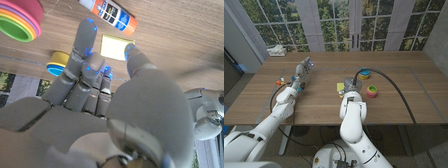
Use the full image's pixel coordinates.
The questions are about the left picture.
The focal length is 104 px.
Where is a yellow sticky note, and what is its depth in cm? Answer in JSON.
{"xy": [114, 46], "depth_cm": 26.4}
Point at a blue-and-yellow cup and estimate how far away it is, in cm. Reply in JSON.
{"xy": [59, 63], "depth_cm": 31.4}
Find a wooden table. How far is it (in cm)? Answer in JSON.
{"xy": [198, 28], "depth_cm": 18.6}
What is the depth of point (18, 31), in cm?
19.0
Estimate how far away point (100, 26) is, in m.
0.218
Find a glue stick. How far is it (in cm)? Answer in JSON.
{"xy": [108, 15], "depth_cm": 16.4}
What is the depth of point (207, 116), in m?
0.272
